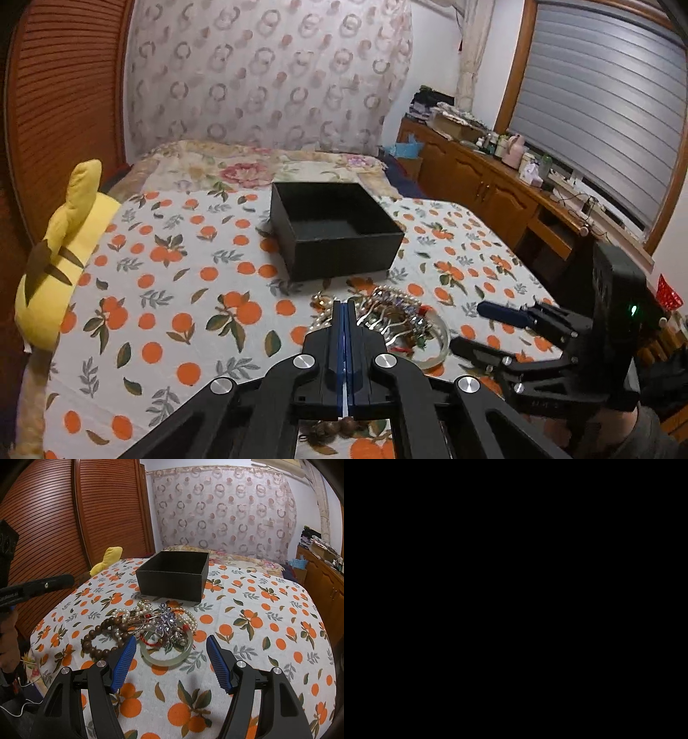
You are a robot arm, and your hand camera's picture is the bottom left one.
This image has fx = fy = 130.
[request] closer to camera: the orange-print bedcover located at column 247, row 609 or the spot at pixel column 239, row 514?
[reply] orange-print bedcover located at column 247, row 609
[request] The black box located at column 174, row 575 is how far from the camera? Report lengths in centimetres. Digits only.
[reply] 22.2
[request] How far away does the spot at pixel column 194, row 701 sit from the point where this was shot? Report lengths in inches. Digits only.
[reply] 4.4
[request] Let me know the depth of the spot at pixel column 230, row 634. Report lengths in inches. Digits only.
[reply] 7.0
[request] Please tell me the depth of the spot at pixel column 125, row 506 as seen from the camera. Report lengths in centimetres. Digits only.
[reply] 88.7
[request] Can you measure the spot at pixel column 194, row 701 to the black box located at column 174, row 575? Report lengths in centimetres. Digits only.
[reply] 18.8
